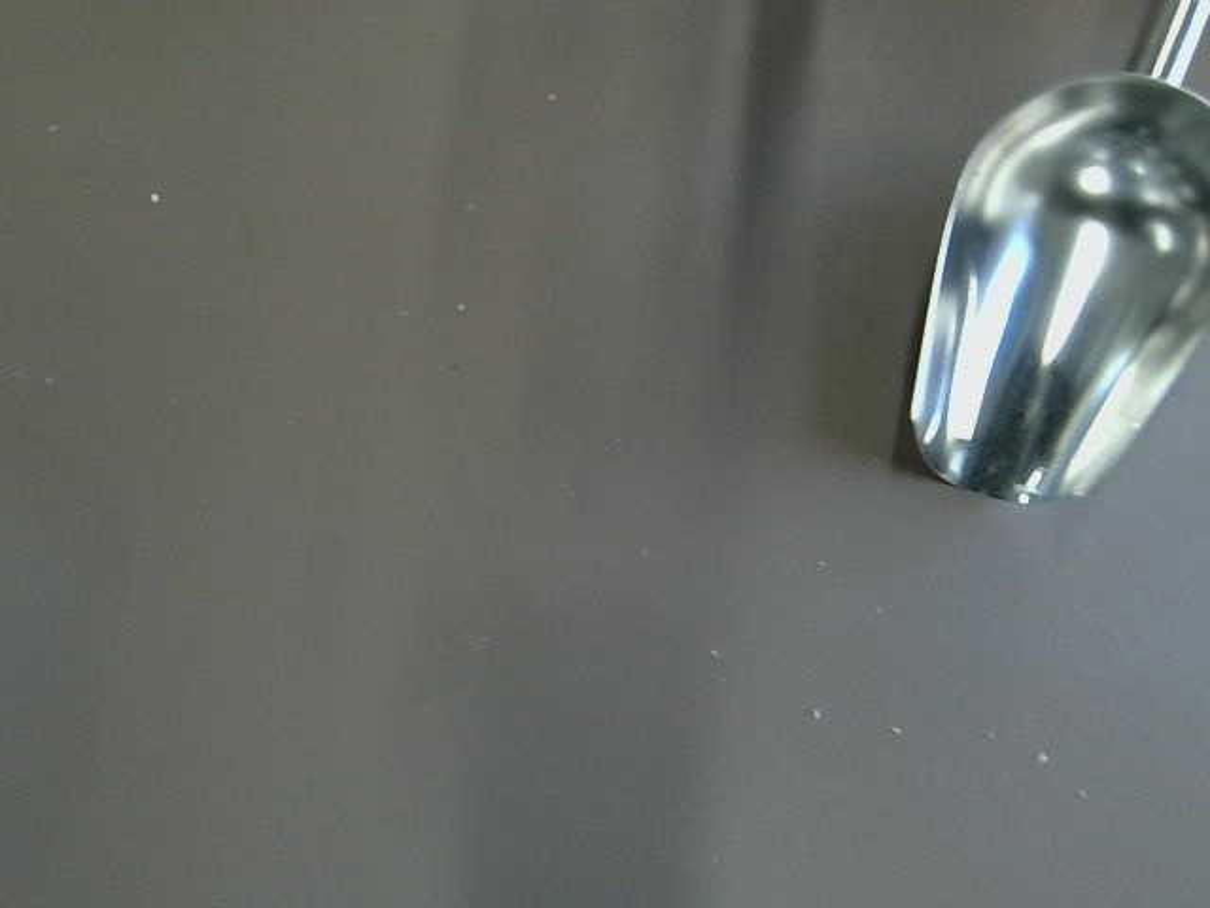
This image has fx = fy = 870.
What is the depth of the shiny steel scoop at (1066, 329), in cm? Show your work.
Physical size: about 14.3 cm
Opposite edges: (1037, 497), (1110, 76)
Apparent size = sqrt((1110 - 1037)^2 + (497 - 76)^2) = 427 px
Depth = focal length * physical size / apparent size = 870 * 14.3 / 427 = 29.1 cm
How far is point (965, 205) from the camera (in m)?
0.303
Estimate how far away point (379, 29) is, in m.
0.371
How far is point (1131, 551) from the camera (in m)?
0.319
